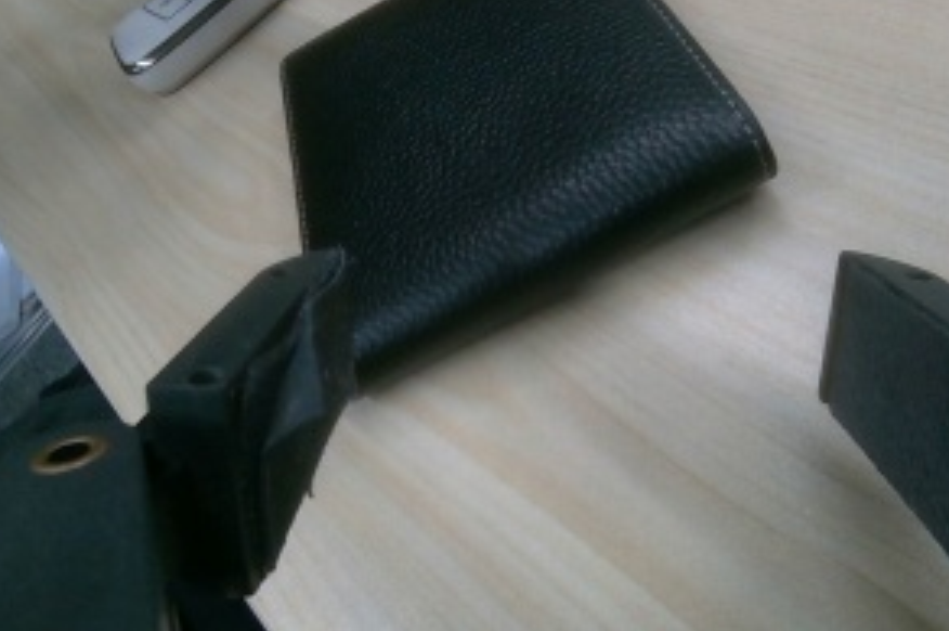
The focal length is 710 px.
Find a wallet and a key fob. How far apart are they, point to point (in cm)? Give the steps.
Wallet: at (524, 128), depth ~ 15.5 cm
Key fob: at (170, 37), depth ~ 22.9 cm
Difference across the image ~ 12.3 cm
Depth difference = 22.9 - 15.5 = 7.4 cm
Straight-line distance = sqrt(difference across the image**2 + depth difference**2) = sqrt(12.3**2 + 7.4**2) = 14.4 cm
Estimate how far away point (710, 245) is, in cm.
14.4
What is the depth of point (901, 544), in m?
0.109
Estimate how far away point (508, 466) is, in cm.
13.8
